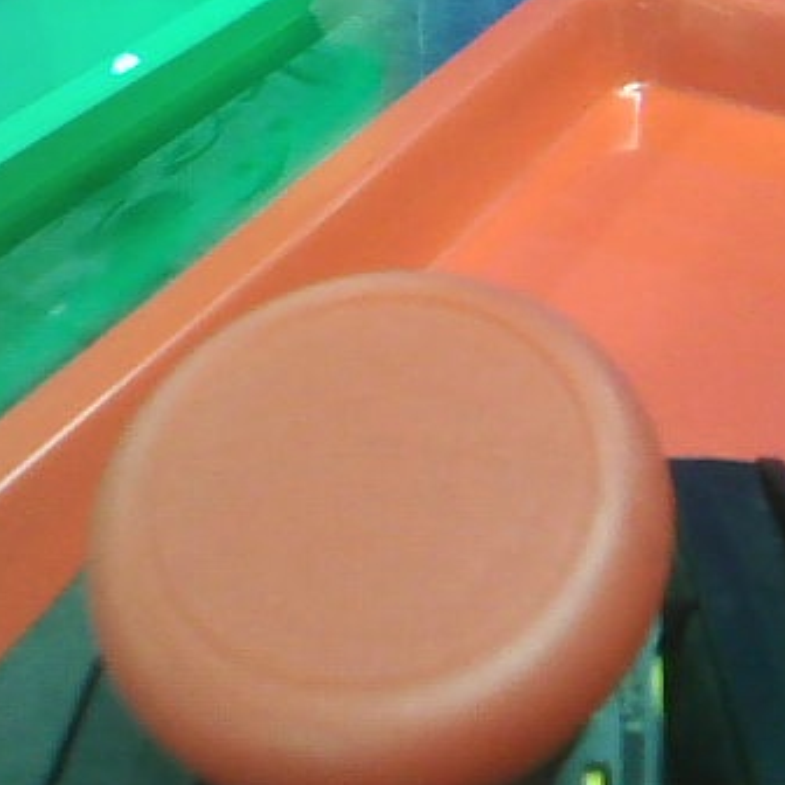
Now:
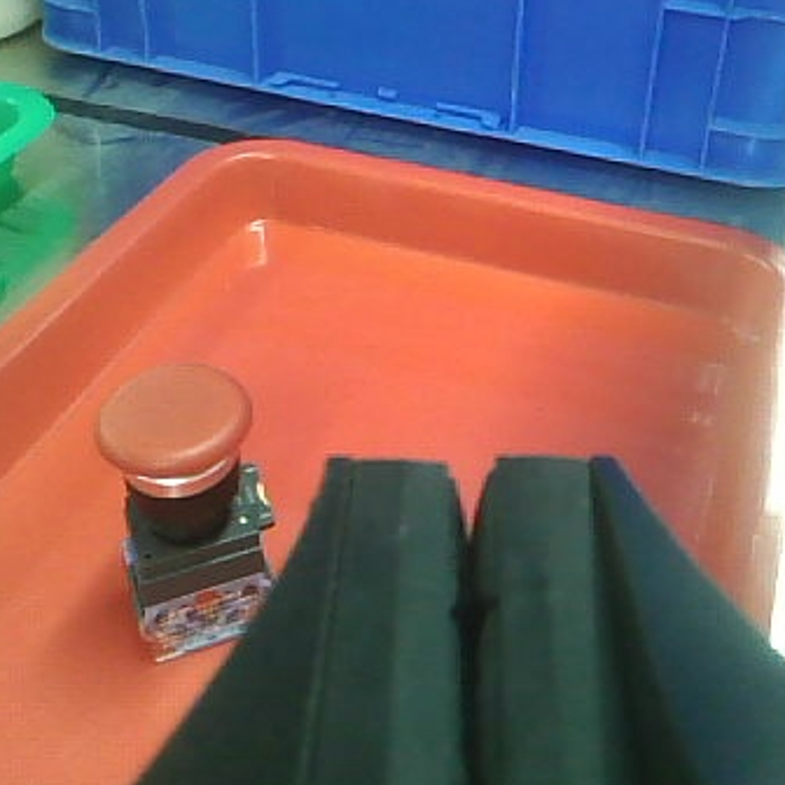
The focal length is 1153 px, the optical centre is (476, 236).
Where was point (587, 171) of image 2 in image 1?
out of view
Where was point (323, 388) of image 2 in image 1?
[735, 354]
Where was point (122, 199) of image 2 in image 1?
[445, 47]
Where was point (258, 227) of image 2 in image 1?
[632, 93]
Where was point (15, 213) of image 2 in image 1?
[309, 59]
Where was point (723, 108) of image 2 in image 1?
out of view
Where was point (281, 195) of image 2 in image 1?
[670, 45]
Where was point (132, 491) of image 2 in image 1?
hidden
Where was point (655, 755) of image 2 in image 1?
on the gripper
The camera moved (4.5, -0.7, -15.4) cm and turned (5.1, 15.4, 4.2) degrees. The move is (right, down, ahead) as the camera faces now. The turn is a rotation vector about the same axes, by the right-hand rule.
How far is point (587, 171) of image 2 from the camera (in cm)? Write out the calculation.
In image 1: out of view, so can't triangulate
Depth by eye ≈ 54.5 cm
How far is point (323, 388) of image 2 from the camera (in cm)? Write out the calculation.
In image 1: (735, 354)
Lens distortion: small
Without the rotation = (735, 354) rotated by (-5.1, -15.4, -4.2) degrees = (434, 447)
Shift in x = 434 - 323 = 111 px
Pixels from centre = 434 - 476 = -42 px
Depth = (focal length * move right - pixels from centre * move ahead) / shift = (1153 * 4.5 - (-42) * (-15.4)) / 111 = (5188.5 - 646.8) / 111 = 4541.7 / 111 = 40.9 cm
